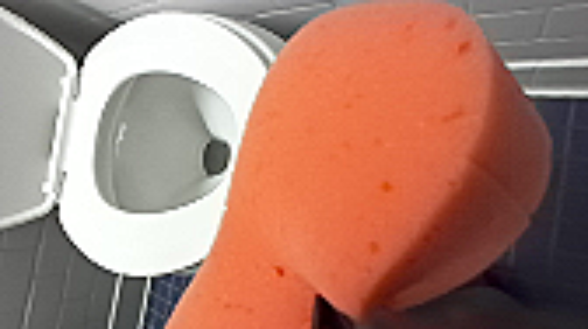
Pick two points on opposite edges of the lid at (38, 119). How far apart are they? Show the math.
True span: about 30.5 cm
Edge pixels: (38, 33), (38, 215)
Span in the image = 215 - 33 = 182 px
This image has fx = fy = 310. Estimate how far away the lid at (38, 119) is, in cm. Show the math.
Distance from the camera = focal length * true span / span in the image = 310 * 30.5 / 182 = 52.0 cm
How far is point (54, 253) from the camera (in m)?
0.804
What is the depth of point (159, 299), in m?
0.977
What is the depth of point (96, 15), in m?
0.604
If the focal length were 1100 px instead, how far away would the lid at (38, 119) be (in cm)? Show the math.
Distance from the camera = focal length * true span / span in the image = 1100 * 30.5 / 182 = 184.3 cm
